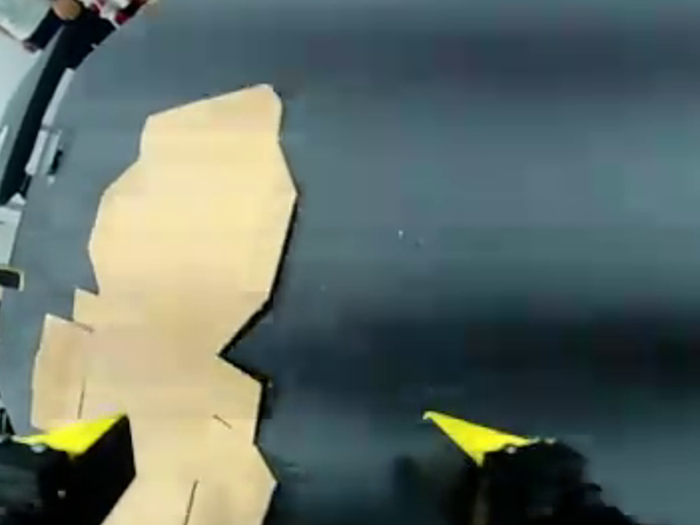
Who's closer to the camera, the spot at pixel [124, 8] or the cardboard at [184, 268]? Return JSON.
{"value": "cardboard at [184, 268]"}

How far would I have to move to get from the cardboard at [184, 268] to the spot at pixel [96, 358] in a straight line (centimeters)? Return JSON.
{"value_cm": 15.2}

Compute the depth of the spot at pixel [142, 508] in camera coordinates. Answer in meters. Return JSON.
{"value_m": 0.248}

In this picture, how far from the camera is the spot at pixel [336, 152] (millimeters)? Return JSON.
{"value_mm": 227}

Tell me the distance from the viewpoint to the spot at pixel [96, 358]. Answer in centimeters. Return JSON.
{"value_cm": 32.7}

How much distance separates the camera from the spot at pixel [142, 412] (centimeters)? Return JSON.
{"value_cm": 27.0}

